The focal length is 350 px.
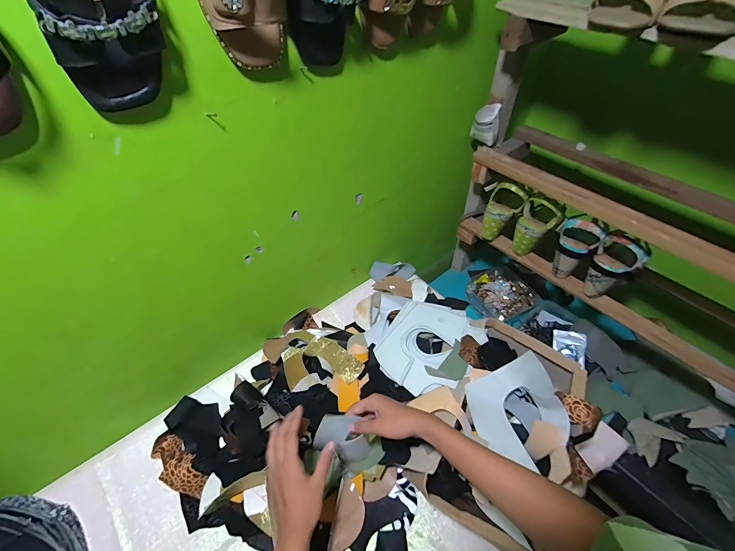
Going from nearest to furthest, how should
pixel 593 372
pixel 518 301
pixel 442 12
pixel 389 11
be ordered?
pixel 389 11, pixel 442 12, pixel 593 372, pixel 518 301

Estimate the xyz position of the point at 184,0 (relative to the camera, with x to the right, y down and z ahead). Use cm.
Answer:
(-19.3, -28.9, 36.3)

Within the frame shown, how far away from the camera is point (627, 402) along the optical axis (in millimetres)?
835

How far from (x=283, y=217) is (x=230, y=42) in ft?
0.978

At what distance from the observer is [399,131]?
2.393 feet

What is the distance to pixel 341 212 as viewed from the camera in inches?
28.83

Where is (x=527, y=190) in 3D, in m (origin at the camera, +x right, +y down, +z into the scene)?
(0.360, -0.191, 0.779)

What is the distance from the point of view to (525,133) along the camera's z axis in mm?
846

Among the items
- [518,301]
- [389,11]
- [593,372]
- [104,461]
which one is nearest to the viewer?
[389,11]

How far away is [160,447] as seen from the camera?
0.648 metres

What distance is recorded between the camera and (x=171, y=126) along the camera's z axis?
0.424 meters

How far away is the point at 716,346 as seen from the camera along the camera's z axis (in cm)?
88.9

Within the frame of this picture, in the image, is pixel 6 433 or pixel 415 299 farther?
pixel 415 299

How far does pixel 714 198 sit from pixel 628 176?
145 mm

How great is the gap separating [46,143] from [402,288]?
2.220 feet

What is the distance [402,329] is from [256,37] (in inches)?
22.11

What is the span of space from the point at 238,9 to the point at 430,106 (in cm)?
48.1

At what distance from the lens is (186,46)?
387 mm

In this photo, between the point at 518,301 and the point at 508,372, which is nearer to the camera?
the point at 508,372

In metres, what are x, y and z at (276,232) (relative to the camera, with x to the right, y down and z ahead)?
(-0.173, -0.082, 0.660)

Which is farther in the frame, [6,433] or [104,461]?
[104,461]

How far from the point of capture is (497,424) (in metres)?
0.594

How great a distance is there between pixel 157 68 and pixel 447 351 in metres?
0.628
